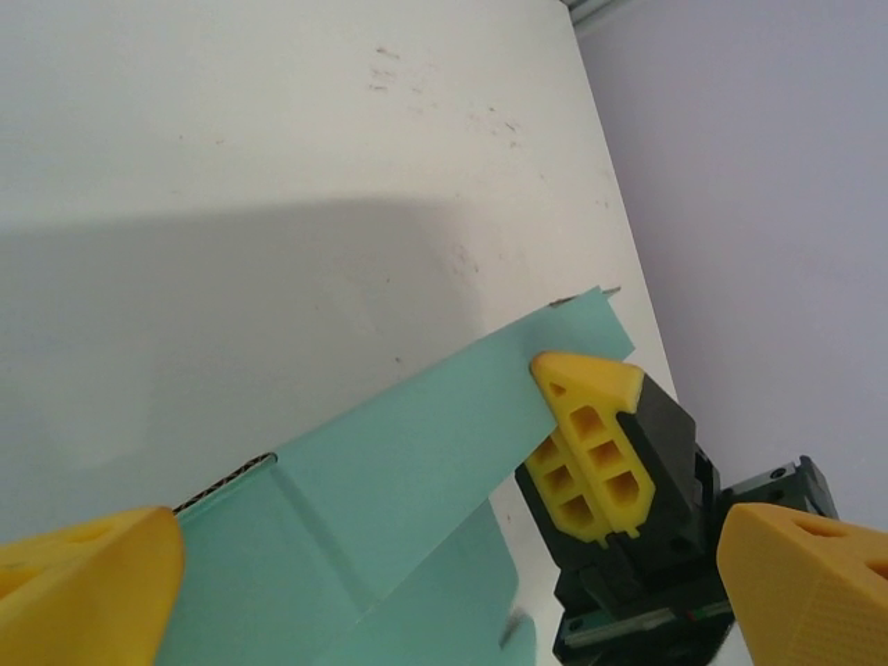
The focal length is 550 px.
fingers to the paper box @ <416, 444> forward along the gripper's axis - 0.04m
